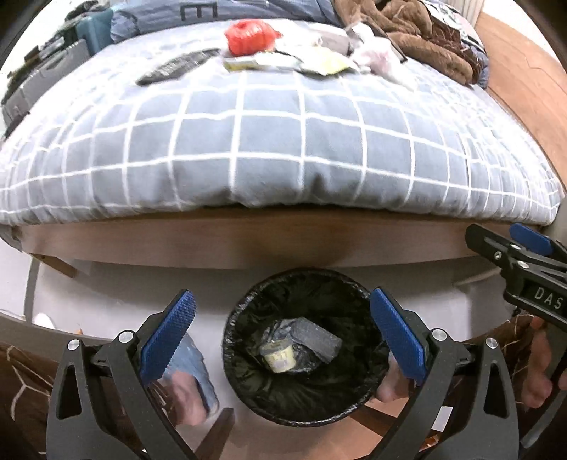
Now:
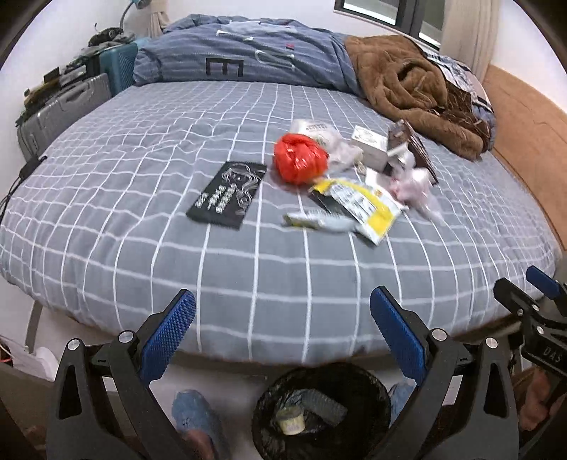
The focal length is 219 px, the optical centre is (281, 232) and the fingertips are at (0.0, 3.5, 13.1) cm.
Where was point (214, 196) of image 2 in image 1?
[165, 68]
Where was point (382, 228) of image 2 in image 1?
[333, 67]
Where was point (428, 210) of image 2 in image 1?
[395, 76]
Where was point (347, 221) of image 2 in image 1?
[291, 60]
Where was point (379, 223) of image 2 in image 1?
[329, 65]
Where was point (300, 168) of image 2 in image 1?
[246, 37]
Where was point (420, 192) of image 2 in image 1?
[382, 57]
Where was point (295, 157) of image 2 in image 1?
[242, 30]
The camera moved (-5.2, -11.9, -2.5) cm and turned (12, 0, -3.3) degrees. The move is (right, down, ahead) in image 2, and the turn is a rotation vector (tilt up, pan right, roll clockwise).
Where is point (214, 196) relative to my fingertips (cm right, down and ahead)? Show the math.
In image 1: (165, 68)
Lens distortion: too large to triangulate
Depth by eye ~ 23.8 cm
Right of the camera ~ -7.6 cm
Down from the camera ~ -4.1 cm
Offset = (right, down, depth) - fingertips = (-7.6, -4.1, 23.8) - (0.0, 3.5, 13.1) = (-7.6, -7.6, 10.7) cm
Between the fingers? no
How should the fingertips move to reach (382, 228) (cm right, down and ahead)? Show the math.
In image 1: (333, 67)
Lens distortion: too large to triangulate
Depth by eye ~ 22.6 cm
Right of the camera ~ 11.3 cm
Down from the camera ~ -0.5 cm
Offset = (right, down, depth) - fingertips = (11.3, -0.5, 22.6) - (0.0, 3.5, 13.1) = (11.3, -4.0, 9.5) cm
Between the fingers? no
